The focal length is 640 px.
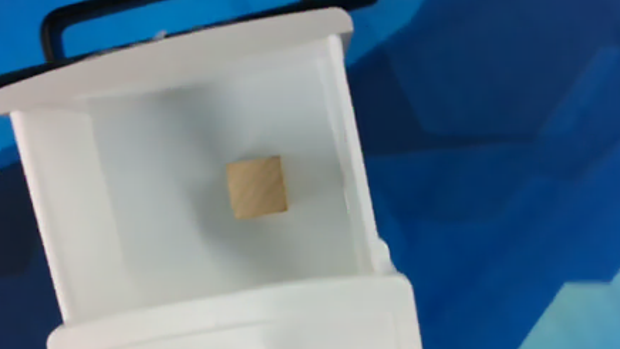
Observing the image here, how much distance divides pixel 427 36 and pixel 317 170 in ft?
0.518

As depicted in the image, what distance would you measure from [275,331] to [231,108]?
14.2cm

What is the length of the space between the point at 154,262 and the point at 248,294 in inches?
4.49

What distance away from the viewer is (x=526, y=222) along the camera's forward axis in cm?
48.2

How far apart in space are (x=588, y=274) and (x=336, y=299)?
27.9cm

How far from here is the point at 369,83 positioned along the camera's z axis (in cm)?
47.4

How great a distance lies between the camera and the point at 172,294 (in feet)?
1.240

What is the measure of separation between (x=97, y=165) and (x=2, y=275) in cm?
18.5

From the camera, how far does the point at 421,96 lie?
1.557 ft

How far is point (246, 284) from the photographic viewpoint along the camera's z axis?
0.379 metres

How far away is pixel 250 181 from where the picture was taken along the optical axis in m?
0.347

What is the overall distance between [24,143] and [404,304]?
18.8 cm

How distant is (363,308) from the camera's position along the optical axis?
28.3 centimetres

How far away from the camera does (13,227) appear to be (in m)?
0.483

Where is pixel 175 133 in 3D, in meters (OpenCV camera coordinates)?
(-0.078, -0.024, 0.372)

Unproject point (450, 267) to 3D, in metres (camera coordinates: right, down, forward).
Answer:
(0.104, 0.069, 0.485)

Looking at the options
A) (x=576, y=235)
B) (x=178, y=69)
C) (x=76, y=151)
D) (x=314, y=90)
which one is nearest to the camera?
(x=178, y=69)

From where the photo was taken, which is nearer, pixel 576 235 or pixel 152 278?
pixel 152 278

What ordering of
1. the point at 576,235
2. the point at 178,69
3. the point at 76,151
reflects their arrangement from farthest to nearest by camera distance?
the point at 576,235 → the point at 76,151 → the point at 178,69

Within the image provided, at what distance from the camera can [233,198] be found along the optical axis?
0.347 meters

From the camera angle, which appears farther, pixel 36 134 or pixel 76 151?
pixel 76 151

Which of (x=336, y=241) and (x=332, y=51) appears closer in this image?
(x=332, y=51)

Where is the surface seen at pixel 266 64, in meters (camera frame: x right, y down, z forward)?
(-0.025, -0.062, 0.368)
